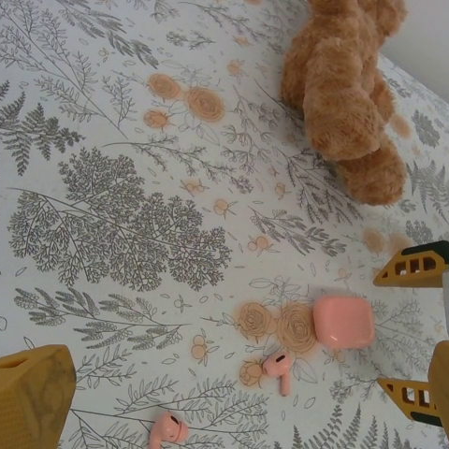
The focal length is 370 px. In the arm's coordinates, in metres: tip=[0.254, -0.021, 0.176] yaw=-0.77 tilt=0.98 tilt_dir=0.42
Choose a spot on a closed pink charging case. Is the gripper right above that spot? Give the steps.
Closed pink charging case: pixel (341, 322)
Where the gripper would land: (122, 384)
Gap right in the image ≈ 0.168 m
Gap up in the image ≈ 0.048 m
Image right, in the arm's axes = (cos(yaw), sin(yaw)) = (cos(-0.77), sin(-0.77)) = (0.718, -0.696)
Image up, in the arm's axes = (-sin(yaw), cos(yaw)) = (0.696, 0.718)
Move = gap right × image right + gap up × image up = 0.168 × (0.718, -0.696) + 0.048 × (0.696, 0.718) = (0.154, -0.082) m
Target = tip + move = (0.254, -0.021) + (0.154, -0.082) = (0.408, -0.103) m
Length of the move = √(0.154² + (-0.082)²) = 0.174 m
Lined up (within 0.02 m)? 0.174 ≥ 0.02, so no
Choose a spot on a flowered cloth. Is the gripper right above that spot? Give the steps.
Flowered cloth: pixel (118, 235)
Where the gripper would land: (122, 384)
Gap right in the image ≈ -0.015 m
Gap up in the image ≈ 0.099 m
Image right, in the arm's axes = (cos(yaw), sin(yaw)) = (cos(-0.77), sin(-0.77)) = (0.718, -0.696)
Image up, in the arm's axes = (-sin(yaw), cos(yaw)) = (0.696, 0.718)
Move = gap right × image right + gap up × image up = -0.015 × (0.718, -0.696) + 0.099 × (0.696, 0.718) = (0.058, 0.082) m
Target = tip + move = (0.254, -0.021) + (0.058, 0.082) = (0.312, 0.061) m
Length of the move = √(0.058² + 0.082²) = 0.100 m
Lined up (within 0.02 m)? 0.100 ≥ 0.02, so no
